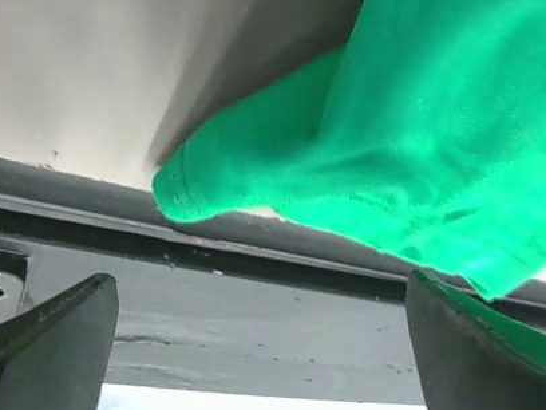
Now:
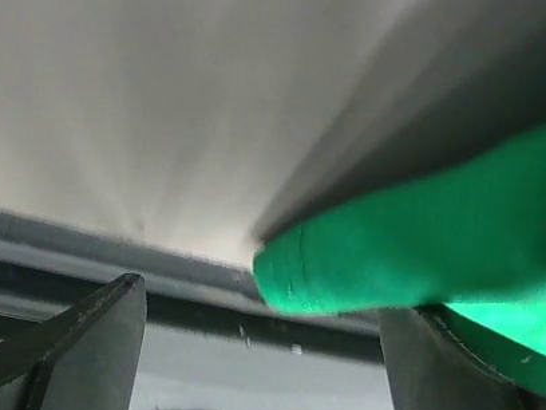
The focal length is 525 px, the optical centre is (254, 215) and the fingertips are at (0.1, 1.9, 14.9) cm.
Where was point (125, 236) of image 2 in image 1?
[49, 169]
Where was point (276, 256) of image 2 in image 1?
[166, 173]
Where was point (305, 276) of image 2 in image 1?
[185, 185]
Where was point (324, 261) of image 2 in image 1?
[201, 170]
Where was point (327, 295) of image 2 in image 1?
[201, 200]
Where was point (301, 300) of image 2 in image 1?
[184, 207]
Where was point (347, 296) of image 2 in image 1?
[216, 200]
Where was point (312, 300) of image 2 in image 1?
[191, 206]
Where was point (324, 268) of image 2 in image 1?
[198, 177]
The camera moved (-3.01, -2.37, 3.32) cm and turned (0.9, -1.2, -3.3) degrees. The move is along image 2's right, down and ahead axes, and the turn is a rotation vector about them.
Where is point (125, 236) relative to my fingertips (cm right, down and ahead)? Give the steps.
In image 1: (49, 169)
Lens distortion: small
Without the rotation = (49, 169) rotated by (-0.9, 1.2, 3.3) degrees = (65, 166)
Shift in y = 166 − 236 = -70 px
Pixels from centre = 166 − 215 = -49 px
Depth = (focal length × move down − pixels from centre × move ahead) ÷ shift = (525 × (-2.37) − (-49) × 3.32) ÷ (-70) = (-1244.25 − (-162.68)) ÷ (-70) = -1081.57 ÷ (-70) = 15.5 cm
Right of the camera = (x − centre x) × depth ÷ focal length = (125 − 254) × 15.5 ÷ 525 = -3.8 cm
Down from the camera = (y − centre y) × depth ÷ focal length = (236 − 215) × 15.5 ÷ 525 = 0.6 cm
Offset = (right, down, depth) − fingertips = (-3.8, 0.6, 15.5) − (0.1, 1.9, 14.9) = (-3.9, -1.3, 0.6) cm
Between the fingers? maybe
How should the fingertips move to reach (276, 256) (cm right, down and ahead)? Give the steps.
In image 1: (166, 173)
Lens distortion: small
Without the rotation = (166, 173) rotated by (-0.9, 1.2, 3.3) degrees = (180, 177)
Shift in x = 180 − 276 = -96 px
Pixels from centre = 180 − 254 = -74 px
Depth = (focal length × move right − pixels from centre × move ahead) ÷ shift = (525 × (-3.01) − (-74) × 3.32) ÷ (-96) = (-1580.25 − (-245.68)) ÷ (-96) = -1334.57 ÷ (-96) = 13.9 cm
Right of the camera = (x − centre x) × depth ÷ focal length = (276 − 254) × 13.9 ÷ 525 = 0.6 cm
Down from the camera = (y − centre y) × depth ÷ focal length = (256 − 215) × 13.9 ÷ 525 = 1.1 cm
Offset = (right, down, depth) − fingertips = (0.6, 1.1, 13.9) − (0.1, 1.9, 14.9) = (0.5, -0.8, -1.0) cm
Between the fingers? maybe
